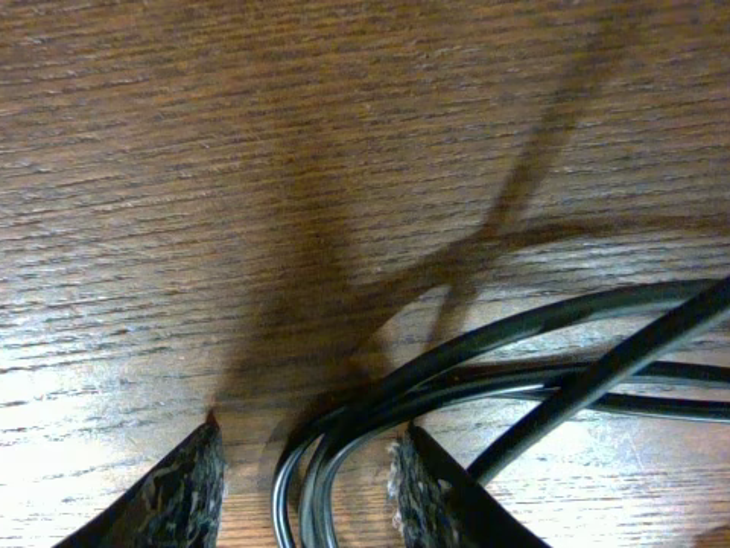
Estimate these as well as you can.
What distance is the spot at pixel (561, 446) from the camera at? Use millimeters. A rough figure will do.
102
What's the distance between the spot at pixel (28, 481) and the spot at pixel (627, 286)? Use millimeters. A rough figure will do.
121
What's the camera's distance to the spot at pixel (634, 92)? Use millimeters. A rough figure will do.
74
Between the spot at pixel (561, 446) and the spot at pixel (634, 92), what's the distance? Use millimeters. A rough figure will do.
67
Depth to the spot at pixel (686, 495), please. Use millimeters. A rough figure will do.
111
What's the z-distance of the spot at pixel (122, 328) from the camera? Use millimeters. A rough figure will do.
82
